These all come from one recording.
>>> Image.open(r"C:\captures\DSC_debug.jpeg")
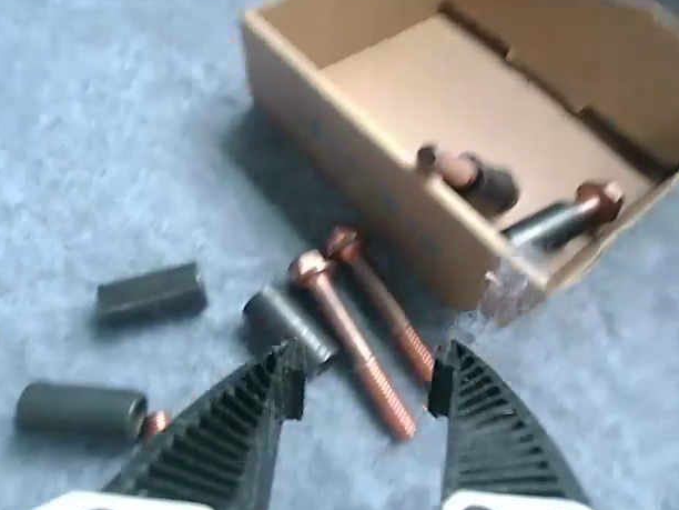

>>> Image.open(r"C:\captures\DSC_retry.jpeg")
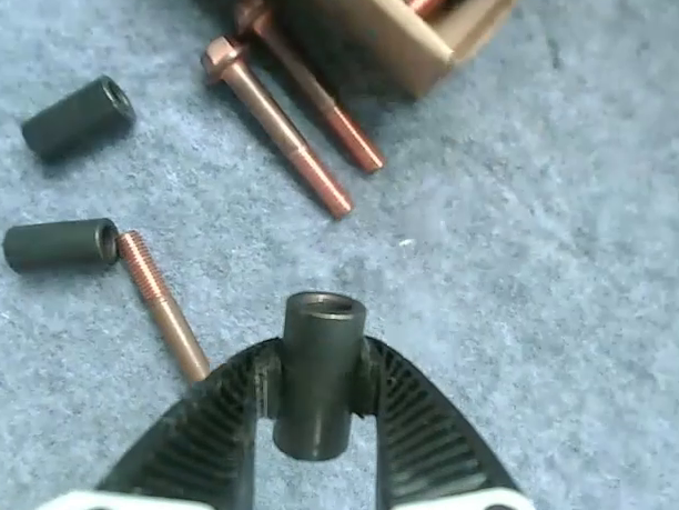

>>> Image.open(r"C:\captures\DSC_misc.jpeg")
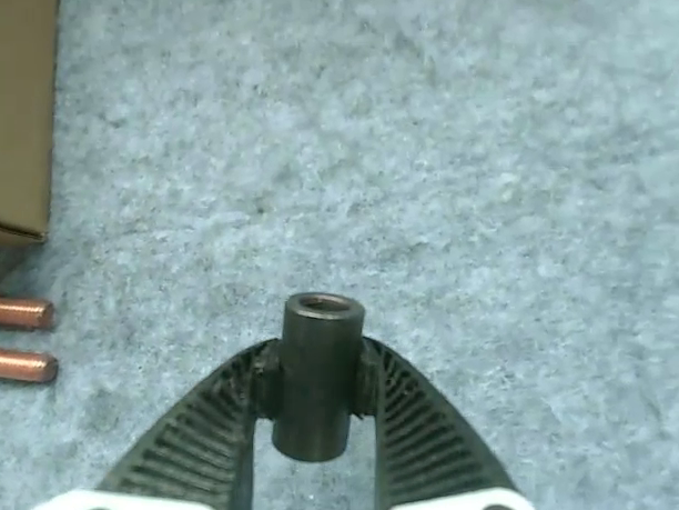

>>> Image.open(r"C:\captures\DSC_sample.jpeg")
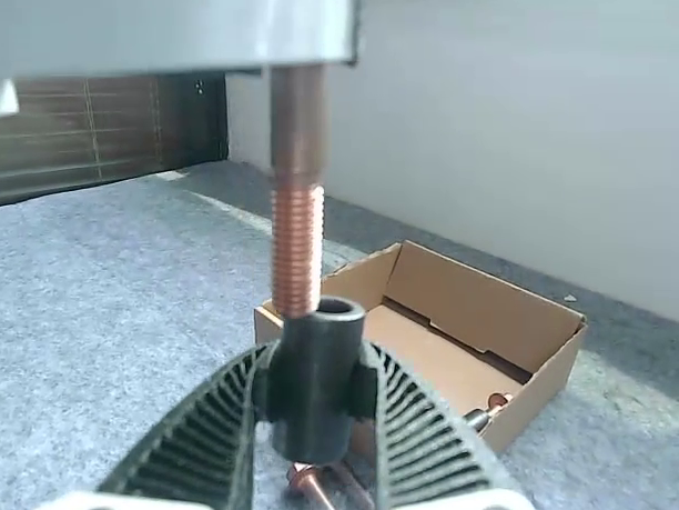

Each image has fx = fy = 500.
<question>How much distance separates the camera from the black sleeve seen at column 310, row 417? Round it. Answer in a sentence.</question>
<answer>In this image, the depth of the black sleeve seen at column 310, row 417 is roughly 11cm.</answer>
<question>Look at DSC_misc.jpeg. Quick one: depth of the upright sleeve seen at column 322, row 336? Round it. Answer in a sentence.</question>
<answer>The depth of the upright sleeve seen at column 322, row 336 is 11cm.</answer>
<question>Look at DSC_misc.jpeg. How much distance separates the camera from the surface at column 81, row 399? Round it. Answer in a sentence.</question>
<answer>The camera depth at the surface at column 81, row 399 is 18cm.</answer>
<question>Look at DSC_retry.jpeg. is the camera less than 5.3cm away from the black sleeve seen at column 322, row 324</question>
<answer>no</answer>
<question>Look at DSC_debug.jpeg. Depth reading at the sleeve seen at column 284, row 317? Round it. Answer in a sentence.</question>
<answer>From the look of it, the sleeve seen at column 284, row 317 is 17cm from the camera.</answer>
